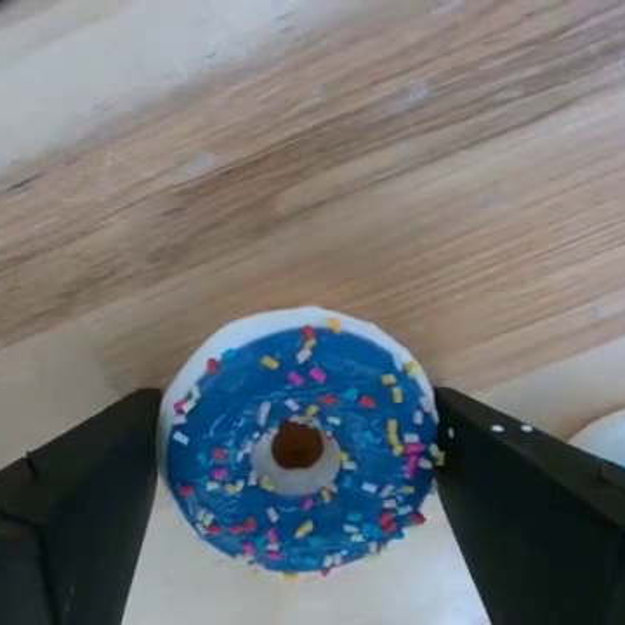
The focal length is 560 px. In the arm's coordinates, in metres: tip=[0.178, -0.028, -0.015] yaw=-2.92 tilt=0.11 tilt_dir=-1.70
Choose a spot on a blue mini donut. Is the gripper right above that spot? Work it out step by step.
Blue mini donut: at (299, 445)
Where the gripper would land: (299, 418)
Offset right in the image ≈ -0.001 m
Offset up in the image ≈ -0.001 m
Image right, in the arm's axes = (cos(yaw), sin(yaw)) = (cos(-2.92), sin(-2.92)) = (-0.976, -0.220)
Image up, in the arm's axes = (-sin(yaw), cos(yaw)) = (0.220, -0.976)
Move = offset right · image right + offset up · image up = -0.001 · (-0.976, -0.220) + (-0.001) · (0.220, -0.976) = (0.001, 0.001) m
Target = tip + move = (0.178, -0.028) + (0.001, 0.001) = (0.179, -0.027) m
Length of the move = √(0.001² + 0.001²) = 0.001 m
Lined up (within 0.02 m)? 0.001 < 0.02, so yes
